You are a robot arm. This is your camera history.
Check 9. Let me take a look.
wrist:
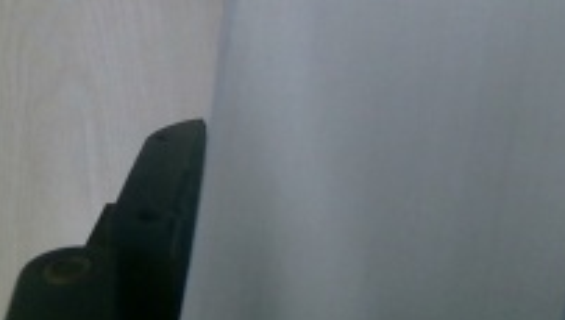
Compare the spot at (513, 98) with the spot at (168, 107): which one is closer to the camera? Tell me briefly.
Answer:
The spot at (513, 98).
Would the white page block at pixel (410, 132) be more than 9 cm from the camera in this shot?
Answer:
no
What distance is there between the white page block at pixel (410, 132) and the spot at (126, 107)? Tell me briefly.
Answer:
Close to 24.8 cm.
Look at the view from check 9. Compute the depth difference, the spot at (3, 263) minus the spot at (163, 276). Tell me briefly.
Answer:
Estimated 21.2 cm.
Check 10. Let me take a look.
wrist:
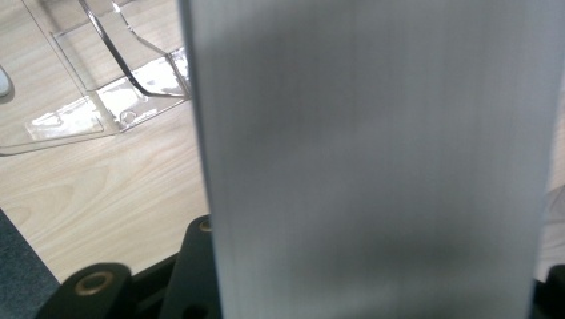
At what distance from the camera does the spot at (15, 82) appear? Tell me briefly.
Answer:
That's 26.4 cm.
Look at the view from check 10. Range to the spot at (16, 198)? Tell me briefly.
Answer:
Its depth is about 28.3 cm.
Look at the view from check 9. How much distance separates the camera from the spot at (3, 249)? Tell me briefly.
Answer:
Roughly 29.3 cm.
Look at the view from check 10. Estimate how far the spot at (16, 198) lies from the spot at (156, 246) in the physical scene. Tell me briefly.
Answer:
It comes to 14.2 cm.
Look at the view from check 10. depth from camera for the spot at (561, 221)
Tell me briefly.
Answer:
That's 36.5 cm.
